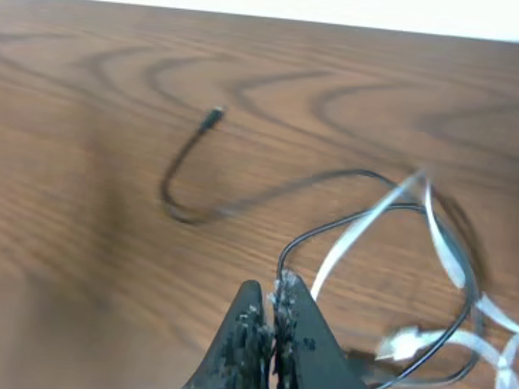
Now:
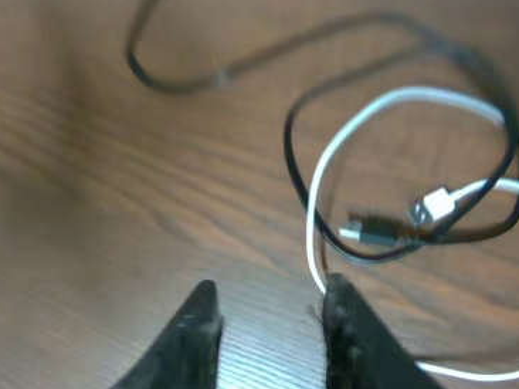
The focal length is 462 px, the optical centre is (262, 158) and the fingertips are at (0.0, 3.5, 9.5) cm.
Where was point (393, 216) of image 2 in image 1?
[376, 342]
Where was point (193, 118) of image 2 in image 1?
[210, 245]
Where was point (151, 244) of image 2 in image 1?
[164, 353]
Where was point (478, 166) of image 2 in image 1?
[445, 304]
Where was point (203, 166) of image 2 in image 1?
[217, 287]
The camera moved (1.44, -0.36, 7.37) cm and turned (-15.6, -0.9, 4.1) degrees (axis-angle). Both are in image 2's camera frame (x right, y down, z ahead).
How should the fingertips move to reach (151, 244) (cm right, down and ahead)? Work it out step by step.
Match in image 1: (164, 353)
Lens distortion: small
With the camera's turn undone = (164, 353) rotated by (15.6, 0.9, -4.1) degrees = (187, 222)
Shift in x = 187 - 151 = 36 px
Pixels from centre = 187 - 262 = -75 px
Depth = (focal length * move right - pixels from centre * move ahead) / shift = (462 * 1.44 - (-75) * 7.37) / 36 = (665.28 - (-552.75)) / 36 = 1218.03 / 36 = 33.8 cm
Right of the camera = (x - centre x) * depth / focal length = (151 - 262) * 33.8 / 462 = -8.1 cm
Down from the camera = (y - centre y) * depth / focal length = (244 - 158) * 33.8 / 462 = 6.3 cm
From the fingertips = (right, down, depth) - fingertips = (-8.1, 6.3, 33.8) - (0.0, 3.5, 9.5) = (-8.1, 2.8, 24.3) cm
Between the fingers? no
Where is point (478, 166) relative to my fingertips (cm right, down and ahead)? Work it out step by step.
Match in image 1: (445, 304)
Lens distortion: small
With the camera's turn undone = (445, 304) rotated by (15.6, 0.9, -4.1) degrees = (451, 161)
Shift in x = 451 - 478 = -27 px
Pixels from centre = 451 - 262 = 189 px
Depth = (focal length * move right - pixels from centre * move ahead) / shift = (462 * 1.44 - 189 * 7.37) / (-27) = (665.28 - 1392.93) / (-27) = -727.65 / (-27) = 26.9 cm
Right of the camera = (x - centre x) * depth / focal length = (478 - 262) * 26.9 / 462 = 12.6 cm
Down from the camera = (y - centre y) * depth / focal length = (166 - 158) * 26.9 / 462 = 0.5 cm
From the fingertips = (right, down, depth) - fingertips = (12.6, 0.5, 26.9) - (0.0, 3.5, 9.5) = (12.6, -3.0, 17.4) cm
Between the fingers? no
